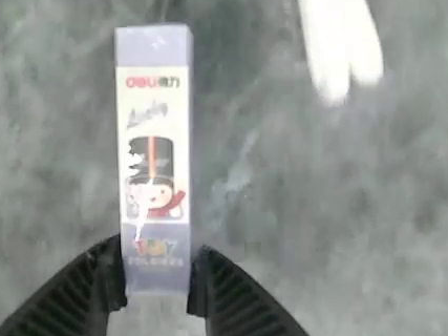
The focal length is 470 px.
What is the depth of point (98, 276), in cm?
11.6
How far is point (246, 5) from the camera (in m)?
0.128
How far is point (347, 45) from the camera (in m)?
0.131
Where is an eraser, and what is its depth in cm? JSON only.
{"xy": [152, 180], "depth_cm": 11.8}
